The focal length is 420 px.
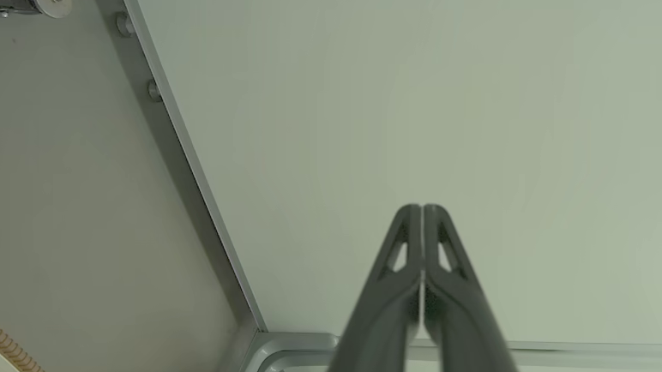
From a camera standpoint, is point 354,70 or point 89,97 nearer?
point 354,70

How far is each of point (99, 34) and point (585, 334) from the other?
3.213 ft

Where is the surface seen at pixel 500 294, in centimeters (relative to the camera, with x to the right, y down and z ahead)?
(31.6, 20.3, 73.8)

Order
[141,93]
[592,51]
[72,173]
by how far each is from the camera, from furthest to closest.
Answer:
1. [141,93]
2. [72,173]
3. [592,51]

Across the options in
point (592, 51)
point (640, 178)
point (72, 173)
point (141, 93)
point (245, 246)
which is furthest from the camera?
point (245, 246)

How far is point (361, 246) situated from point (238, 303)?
398 millimetres

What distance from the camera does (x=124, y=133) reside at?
705 mm

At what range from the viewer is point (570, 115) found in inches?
20.64

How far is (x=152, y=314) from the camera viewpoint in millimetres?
754

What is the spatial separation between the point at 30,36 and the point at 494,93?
1.909 ft

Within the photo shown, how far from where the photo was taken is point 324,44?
1.878ft

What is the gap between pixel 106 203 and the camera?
0.67 meters

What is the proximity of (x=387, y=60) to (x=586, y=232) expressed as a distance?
0.42 m

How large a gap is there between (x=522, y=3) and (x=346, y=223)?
1.435 ft

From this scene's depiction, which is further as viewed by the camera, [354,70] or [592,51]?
[354,70]

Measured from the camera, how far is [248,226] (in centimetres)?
79.6

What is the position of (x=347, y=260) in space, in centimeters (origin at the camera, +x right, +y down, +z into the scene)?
(3.4, 13.7, 78.5)

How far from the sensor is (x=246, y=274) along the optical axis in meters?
0.87

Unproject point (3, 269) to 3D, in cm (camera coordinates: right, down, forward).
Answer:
(-36.7, 9.5, 53.0)

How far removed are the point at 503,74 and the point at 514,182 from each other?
17.3 cm

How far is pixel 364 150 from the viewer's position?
2.120 ft

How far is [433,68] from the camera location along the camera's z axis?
0.55 m
